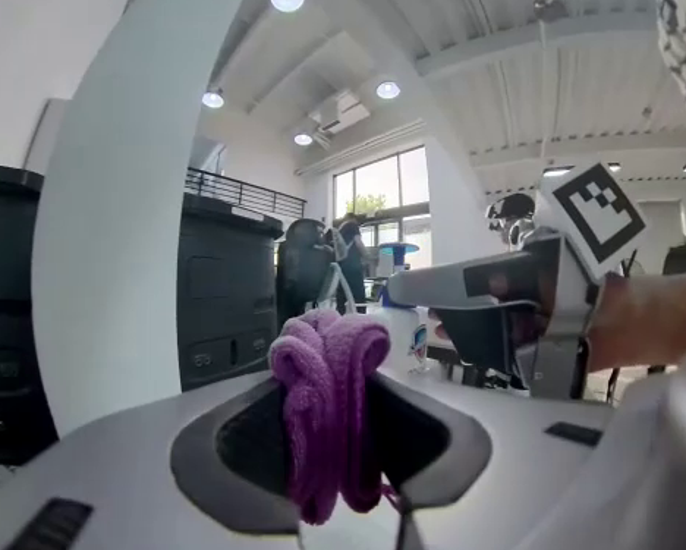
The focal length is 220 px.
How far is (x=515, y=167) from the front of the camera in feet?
9.889

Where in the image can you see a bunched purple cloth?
(329, 401)

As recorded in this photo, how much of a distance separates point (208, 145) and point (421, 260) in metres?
6.213

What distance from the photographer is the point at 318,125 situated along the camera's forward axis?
5251mm

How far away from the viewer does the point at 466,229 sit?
420.7 centimetres

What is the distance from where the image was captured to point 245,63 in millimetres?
3457

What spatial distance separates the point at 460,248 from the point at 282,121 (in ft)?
19.051

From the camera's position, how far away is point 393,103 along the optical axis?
448.5 cm

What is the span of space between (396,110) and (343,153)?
186.8 cm

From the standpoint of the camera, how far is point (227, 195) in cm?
509.2

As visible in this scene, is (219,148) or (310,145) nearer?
(219,148)

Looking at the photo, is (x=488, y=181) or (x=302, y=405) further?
(x=488, y=181)

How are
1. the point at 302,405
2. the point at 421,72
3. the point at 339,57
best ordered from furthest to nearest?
1. the point at 339,57
2. the point at 421,72
3. the point at 302,405

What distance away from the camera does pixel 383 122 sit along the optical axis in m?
4.751

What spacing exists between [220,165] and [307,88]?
9.923 ft

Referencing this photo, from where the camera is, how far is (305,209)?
23.667ft

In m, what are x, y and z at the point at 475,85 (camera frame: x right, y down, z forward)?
(1.337, -1.790, 1.569)

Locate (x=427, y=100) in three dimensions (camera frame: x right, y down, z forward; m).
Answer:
(0.776, -1.513, 1.579)
